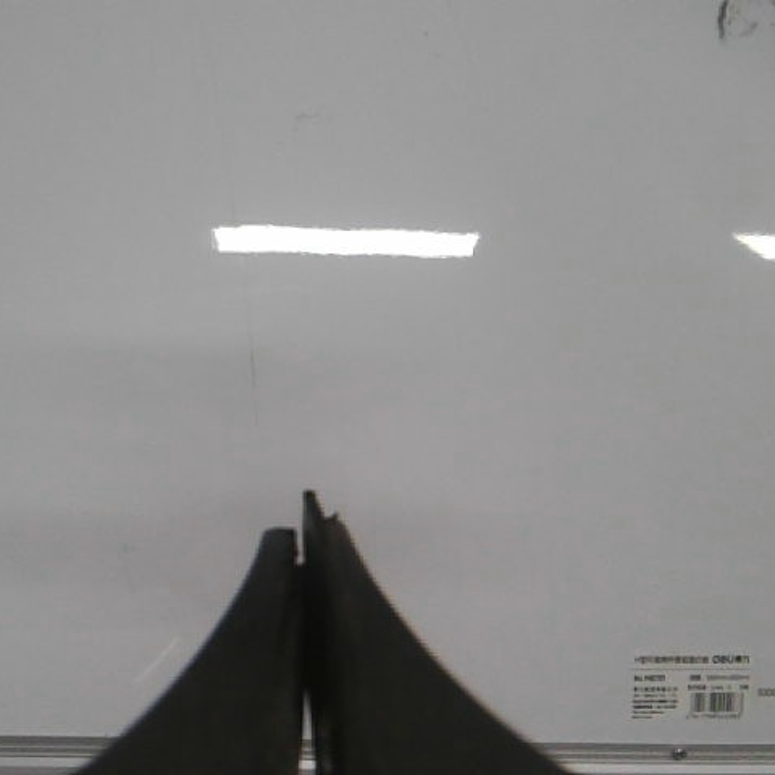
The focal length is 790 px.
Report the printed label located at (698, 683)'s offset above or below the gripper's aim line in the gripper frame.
Down 6.5 in
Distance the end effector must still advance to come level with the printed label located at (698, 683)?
6.5 in
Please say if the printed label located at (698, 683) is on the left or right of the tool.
Right
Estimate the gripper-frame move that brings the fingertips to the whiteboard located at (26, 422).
Left 4.3 in, down 2.3 in and forward 7.4 in
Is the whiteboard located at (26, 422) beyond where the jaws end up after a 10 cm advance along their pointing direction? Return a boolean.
True
